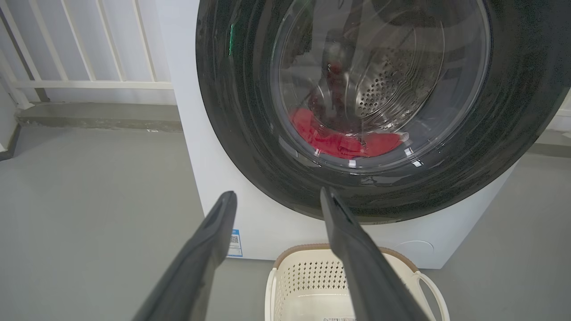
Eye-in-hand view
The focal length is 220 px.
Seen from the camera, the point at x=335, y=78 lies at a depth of 0.347 m.
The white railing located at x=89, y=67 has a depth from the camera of 1.035 m.
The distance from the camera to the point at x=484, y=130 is 0.294 m.
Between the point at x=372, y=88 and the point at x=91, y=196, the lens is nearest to the point at x=372, y=88.
